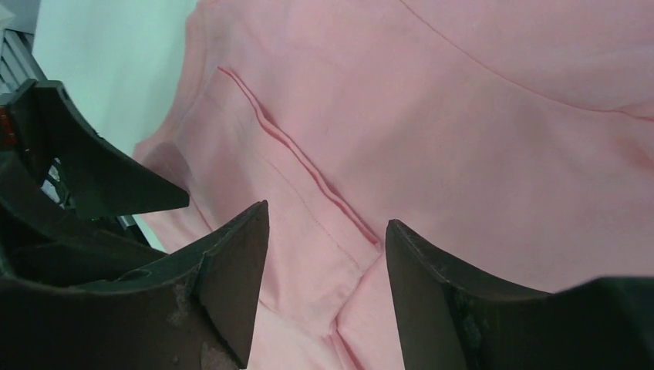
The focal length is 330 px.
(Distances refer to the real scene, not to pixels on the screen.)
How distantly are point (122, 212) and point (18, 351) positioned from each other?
0.26 metres

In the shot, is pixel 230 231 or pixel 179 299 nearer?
pixel 179 299

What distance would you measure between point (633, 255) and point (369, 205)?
0.393ft

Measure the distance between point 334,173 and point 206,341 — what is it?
0.14m

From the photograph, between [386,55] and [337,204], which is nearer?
[386,55]

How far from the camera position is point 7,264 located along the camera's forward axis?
0.449 ft

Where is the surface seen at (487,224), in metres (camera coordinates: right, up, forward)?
(0.078, -0.019, 0.164)

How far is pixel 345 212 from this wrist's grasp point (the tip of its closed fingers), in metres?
0.06

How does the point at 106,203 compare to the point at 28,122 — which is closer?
the point at 28,122

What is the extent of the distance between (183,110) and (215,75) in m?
0.05

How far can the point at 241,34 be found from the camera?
22.6cm

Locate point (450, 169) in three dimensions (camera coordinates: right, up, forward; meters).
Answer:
(0.062, 0.009, 0.169)

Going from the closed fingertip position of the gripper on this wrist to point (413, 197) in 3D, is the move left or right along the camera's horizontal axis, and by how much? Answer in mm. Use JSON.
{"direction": "right", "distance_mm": 49}

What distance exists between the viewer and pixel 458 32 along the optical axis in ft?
0.52

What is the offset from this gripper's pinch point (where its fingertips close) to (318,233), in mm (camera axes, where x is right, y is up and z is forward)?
(-4, -14, 67)

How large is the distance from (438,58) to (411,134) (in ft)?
0.13

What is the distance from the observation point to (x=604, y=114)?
0.13 metres

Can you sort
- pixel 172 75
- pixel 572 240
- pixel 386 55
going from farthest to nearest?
pixel 172 75 → pixel 386 55 → pixel 572 240

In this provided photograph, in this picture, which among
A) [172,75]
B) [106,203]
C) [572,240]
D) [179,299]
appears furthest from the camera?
[172,75]

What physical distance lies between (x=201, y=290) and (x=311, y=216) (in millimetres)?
143

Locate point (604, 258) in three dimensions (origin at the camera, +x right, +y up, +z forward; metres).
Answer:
(0.118, -0.031, 0.142)

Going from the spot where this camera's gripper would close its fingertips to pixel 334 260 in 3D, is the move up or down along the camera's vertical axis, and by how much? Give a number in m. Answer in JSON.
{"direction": "down", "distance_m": 0.031}

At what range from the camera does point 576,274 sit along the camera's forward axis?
148mm

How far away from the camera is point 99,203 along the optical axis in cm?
24.9

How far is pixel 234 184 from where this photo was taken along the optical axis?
0.25 m

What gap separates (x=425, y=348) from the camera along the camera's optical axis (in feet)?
0.28

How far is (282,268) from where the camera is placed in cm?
23.8
